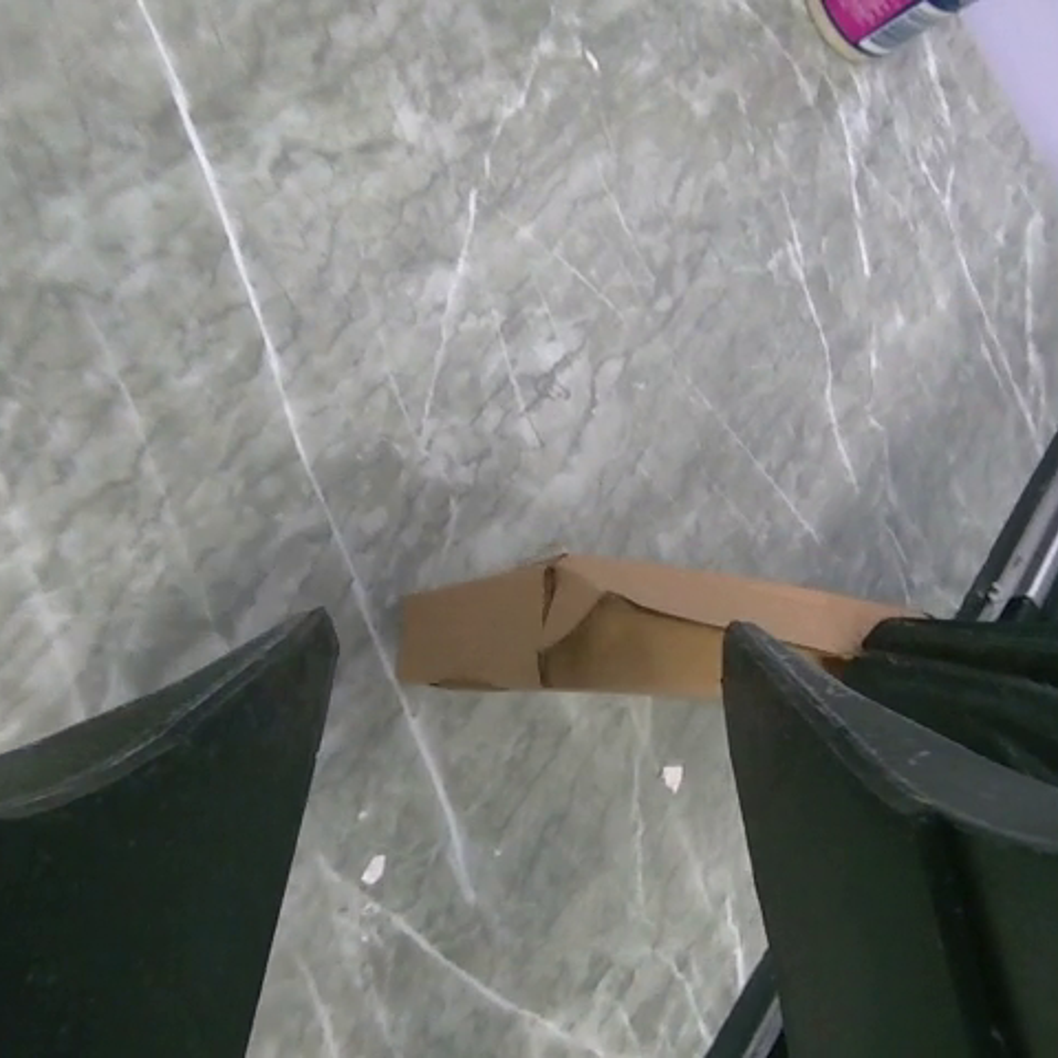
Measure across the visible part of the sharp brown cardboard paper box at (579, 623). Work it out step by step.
Physical size ≈ 12.5 cm
Endpoints: (404, 617), (864, 635)
Apparent size = √((864 - 404)² + (635 - 617)²) = 460 px
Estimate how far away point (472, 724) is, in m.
0.259
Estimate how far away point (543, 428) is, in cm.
28.7
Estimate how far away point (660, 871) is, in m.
0.286
